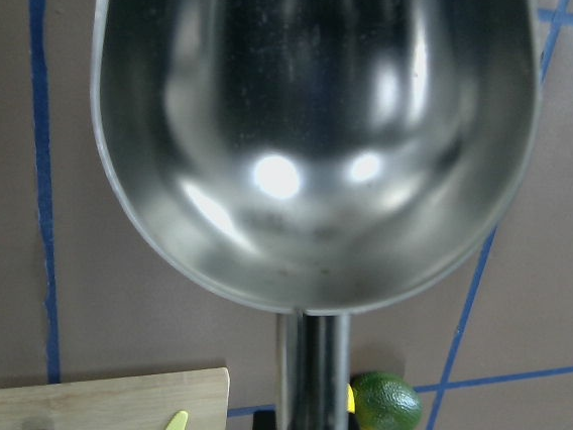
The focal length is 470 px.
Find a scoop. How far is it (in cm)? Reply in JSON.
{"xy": [315, 114], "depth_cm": 16.5}
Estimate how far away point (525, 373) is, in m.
0.559
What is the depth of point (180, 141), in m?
0.159
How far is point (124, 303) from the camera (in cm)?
38.6
